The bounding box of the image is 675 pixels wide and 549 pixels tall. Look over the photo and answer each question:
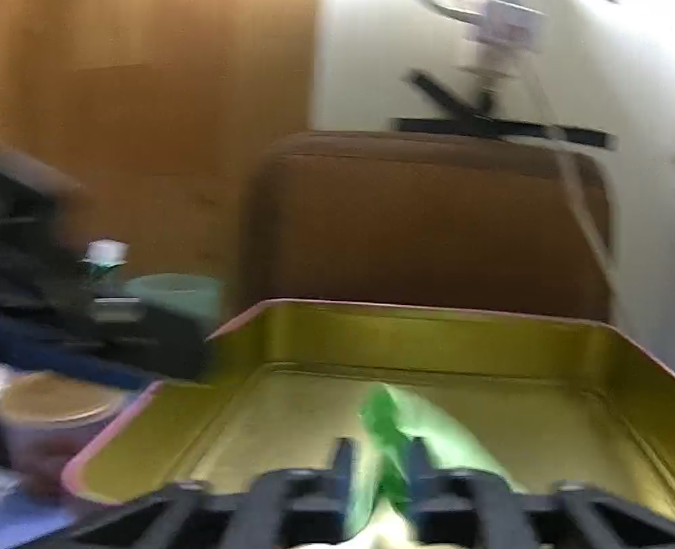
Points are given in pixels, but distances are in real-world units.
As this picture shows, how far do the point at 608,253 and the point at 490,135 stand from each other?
15.5 cm

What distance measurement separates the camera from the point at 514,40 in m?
0.354

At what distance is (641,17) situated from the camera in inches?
14.99

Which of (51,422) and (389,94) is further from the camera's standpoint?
(389,94)

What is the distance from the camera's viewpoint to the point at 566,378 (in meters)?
0.375

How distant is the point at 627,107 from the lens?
403 mm

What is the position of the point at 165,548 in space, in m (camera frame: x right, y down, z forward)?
(-0.027, 0.040, 0.064)

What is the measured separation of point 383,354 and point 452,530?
0.317m

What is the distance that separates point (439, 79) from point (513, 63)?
66mm

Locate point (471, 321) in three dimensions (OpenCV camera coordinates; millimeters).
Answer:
(104, 36, 381)

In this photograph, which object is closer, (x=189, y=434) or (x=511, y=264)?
(x=189, y=434)

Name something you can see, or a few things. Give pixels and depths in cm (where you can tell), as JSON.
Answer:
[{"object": "tin", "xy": [438, 322], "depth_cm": 38.7}, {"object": "green cloth", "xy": [384, 417]}]

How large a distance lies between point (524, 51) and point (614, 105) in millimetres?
113

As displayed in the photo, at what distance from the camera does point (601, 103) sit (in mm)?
406

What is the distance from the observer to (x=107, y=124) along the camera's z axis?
17.35 inches

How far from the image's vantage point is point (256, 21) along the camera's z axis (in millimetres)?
415

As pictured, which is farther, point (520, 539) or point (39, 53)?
point (39, 53)

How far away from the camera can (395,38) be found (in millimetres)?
411
